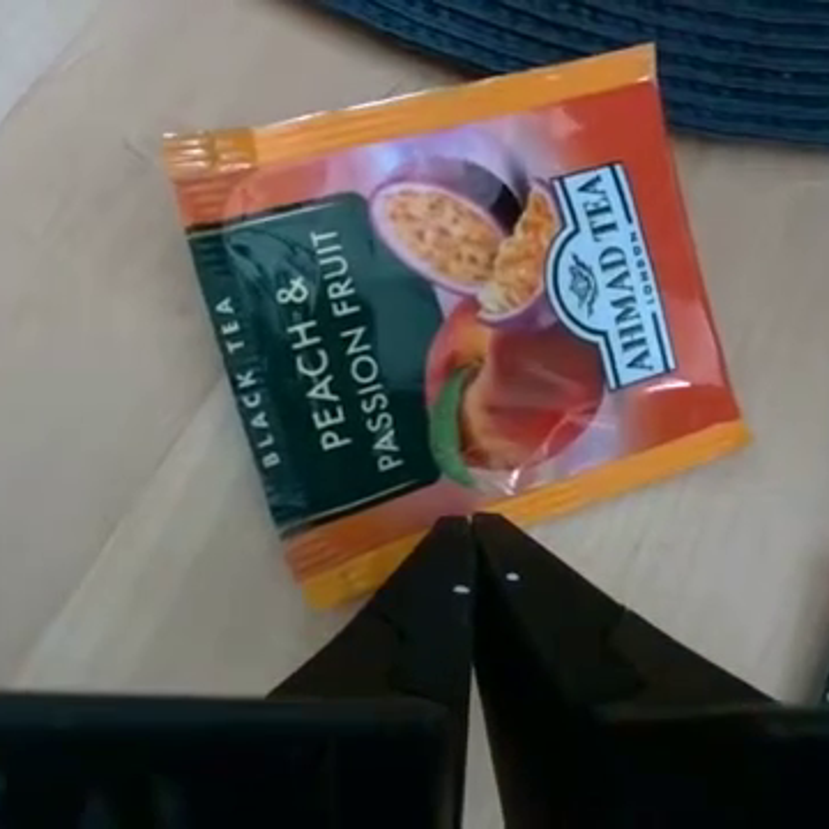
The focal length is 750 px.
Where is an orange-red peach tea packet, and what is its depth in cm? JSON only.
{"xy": [438, 238], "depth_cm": 10.7}
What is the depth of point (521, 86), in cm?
10.9
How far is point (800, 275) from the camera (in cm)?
12.5
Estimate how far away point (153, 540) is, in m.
0.099
